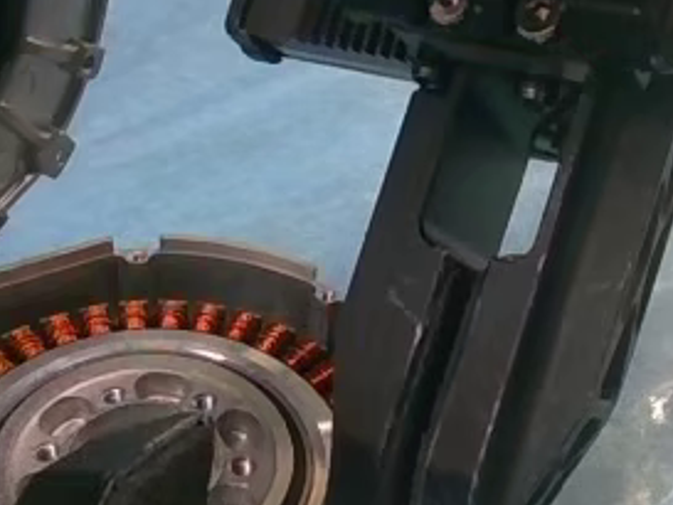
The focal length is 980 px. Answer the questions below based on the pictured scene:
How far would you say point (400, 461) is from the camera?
0.111 m

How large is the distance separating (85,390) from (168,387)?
0.040ft

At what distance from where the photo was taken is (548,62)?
0.105 meters

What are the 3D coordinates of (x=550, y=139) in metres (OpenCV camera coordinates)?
(0.027, -0.014, 0.122)

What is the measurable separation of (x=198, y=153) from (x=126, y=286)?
0.124 m

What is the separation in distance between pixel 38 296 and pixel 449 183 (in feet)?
0.235

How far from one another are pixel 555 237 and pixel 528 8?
24mm

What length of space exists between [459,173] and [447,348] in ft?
0.074

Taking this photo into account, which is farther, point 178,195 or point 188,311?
point 178,195

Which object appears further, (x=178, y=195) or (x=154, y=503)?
(x=178, y=195)

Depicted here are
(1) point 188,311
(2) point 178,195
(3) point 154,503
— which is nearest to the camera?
(3) point 154,503

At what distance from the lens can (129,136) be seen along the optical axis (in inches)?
11.31

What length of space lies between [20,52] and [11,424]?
0.054 m

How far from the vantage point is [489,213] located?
125 millimetres

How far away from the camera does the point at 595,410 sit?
0.106 m

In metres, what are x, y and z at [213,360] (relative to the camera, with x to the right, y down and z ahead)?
(-0.019, 0.017, 0.149)

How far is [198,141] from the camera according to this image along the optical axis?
0.286m

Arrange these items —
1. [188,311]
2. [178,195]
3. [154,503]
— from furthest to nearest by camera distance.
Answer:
[178,195], [188,311], [154,503]

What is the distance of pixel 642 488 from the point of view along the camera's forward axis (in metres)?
0.185

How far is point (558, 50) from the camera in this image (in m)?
0.103

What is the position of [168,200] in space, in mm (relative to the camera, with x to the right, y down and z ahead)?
(-43, -13, 259)

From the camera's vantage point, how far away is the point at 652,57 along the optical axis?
0.323 feet
